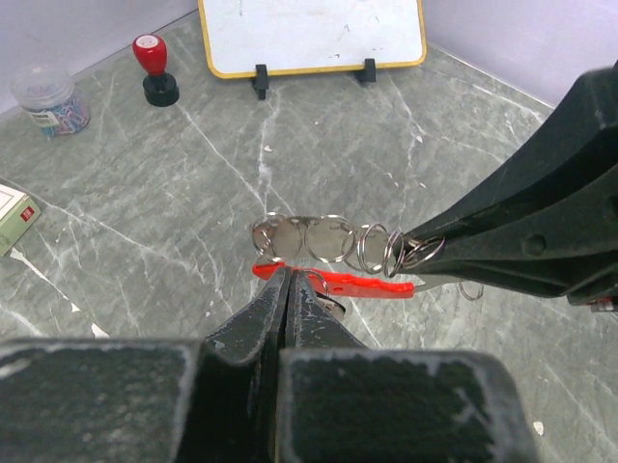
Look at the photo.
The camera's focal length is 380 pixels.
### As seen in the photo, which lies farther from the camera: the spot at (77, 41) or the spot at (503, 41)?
the spot at (503, 41)

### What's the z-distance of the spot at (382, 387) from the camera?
32 mm

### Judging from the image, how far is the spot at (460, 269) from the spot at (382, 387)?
173 mm

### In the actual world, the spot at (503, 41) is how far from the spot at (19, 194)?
670 mm

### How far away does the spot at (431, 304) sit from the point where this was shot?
370 mm

